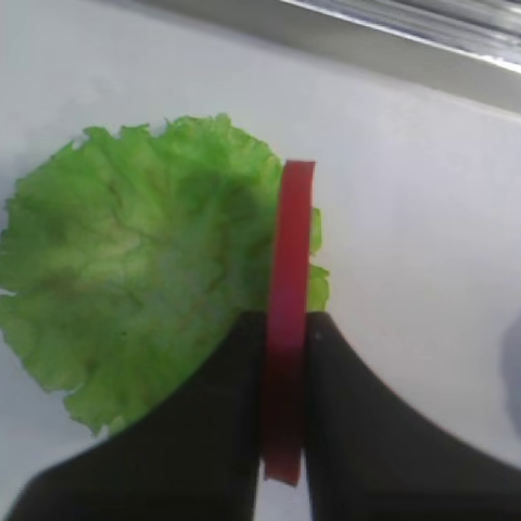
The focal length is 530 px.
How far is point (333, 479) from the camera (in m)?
0.064
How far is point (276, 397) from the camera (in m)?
0.105
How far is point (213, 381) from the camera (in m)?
0.085
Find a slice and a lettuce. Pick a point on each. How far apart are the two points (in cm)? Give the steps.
Slice: pixel (293, 250), depth ≈ 10.7 cm
Lettuce: pixel (132, 282), depth ≈ 19.9 cm
Difference in the image plane ≈ 6.0 cm
Depth difference = 19.9 - 10.7 = 9.2 cm
Straight-line distance = √(difference in the image plane² + depth difference²) = √(6.0² + 9.2²) = 11.0 cm
